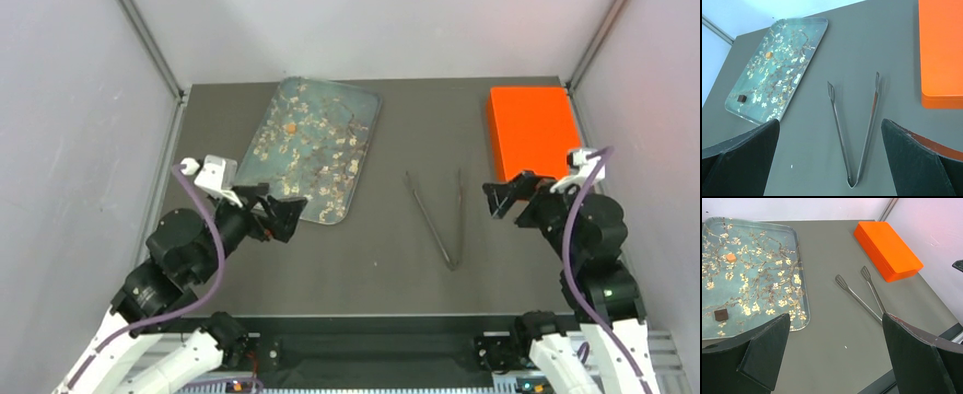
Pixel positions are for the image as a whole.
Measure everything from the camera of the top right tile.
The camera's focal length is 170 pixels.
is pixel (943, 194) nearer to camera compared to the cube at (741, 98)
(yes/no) Yes.
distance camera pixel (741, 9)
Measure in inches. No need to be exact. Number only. 29
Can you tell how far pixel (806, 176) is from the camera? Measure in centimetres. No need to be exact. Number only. 42
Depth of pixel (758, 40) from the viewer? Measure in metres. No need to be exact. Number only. 0.79
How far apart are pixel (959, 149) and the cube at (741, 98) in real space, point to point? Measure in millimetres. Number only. 658
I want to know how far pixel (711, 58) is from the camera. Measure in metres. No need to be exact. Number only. 0.85
